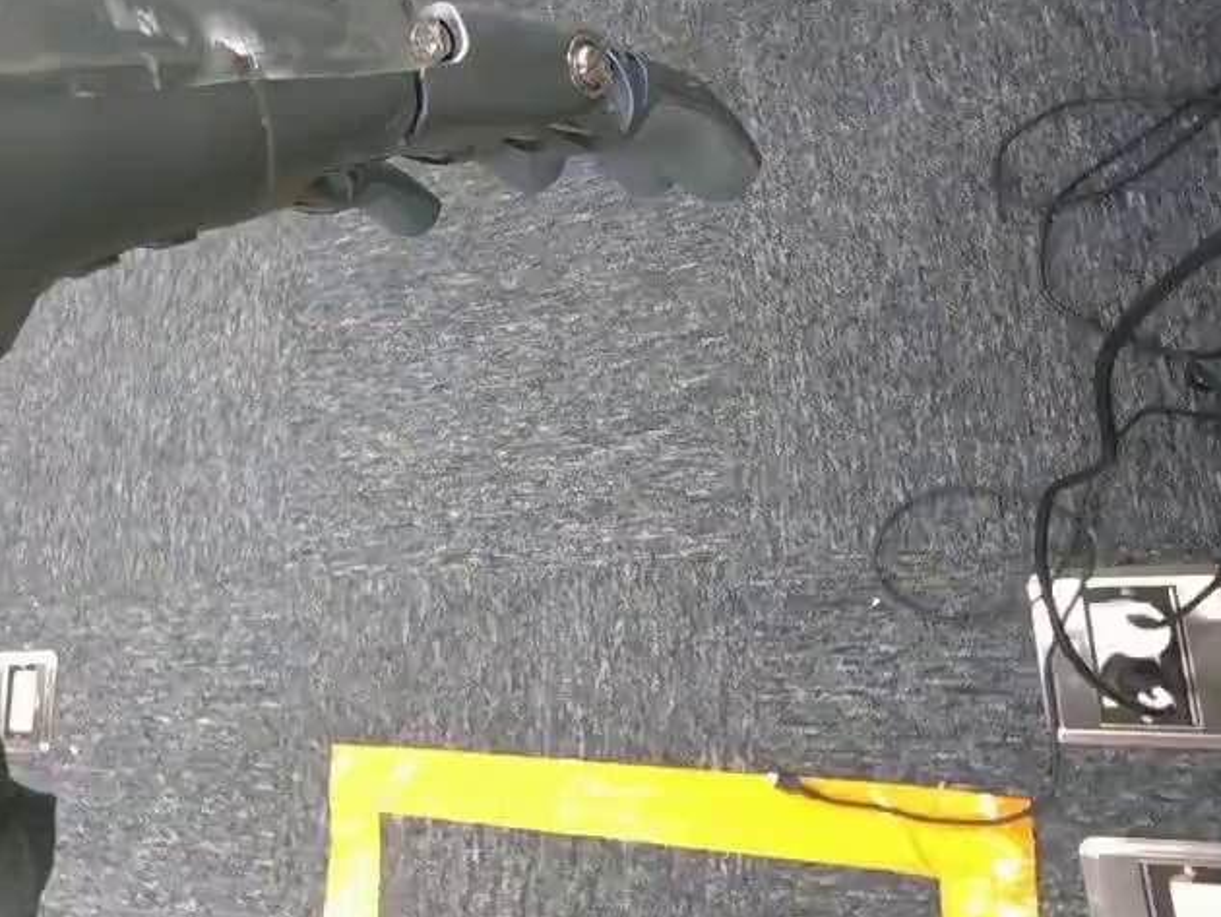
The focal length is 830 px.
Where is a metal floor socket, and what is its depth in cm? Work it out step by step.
Location: (1183, 667)
Endpoints: (1133, 567), (1156, 744)
Size in pixels = sqrt((1156 - 1133)^2 + (744 - 567)^2) = 178 px
Physical size: about 11.1 cm
Depth = focal length * physical size / size in pixels = 830 * 11.1 / 178 = 51.8 cm
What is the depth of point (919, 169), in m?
0.645
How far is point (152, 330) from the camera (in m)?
1.002
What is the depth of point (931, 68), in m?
0.653
